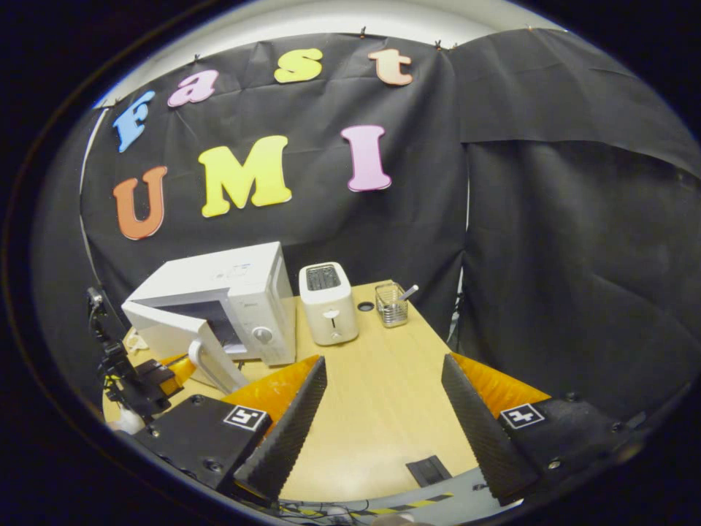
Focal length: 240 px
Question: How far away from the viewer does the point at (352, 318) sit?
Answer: About 21.4 inches.

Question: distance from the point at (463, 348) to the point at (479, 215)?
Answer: About 32.1 inches.

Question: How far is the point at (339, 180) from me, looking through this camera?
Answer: About 32.3 inches.

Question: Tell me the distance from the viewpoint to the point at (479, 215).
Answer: About 32.4 inches.

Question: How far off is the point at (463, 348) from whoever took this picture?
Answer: About 42.9 inches.

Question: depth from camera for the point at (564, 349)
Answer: About 18.1 inches.

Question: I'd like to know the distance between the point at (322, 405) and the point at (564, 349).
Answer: About 29.9 inches.

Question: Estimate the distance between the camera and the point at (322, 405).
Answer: About 14.9 inches.

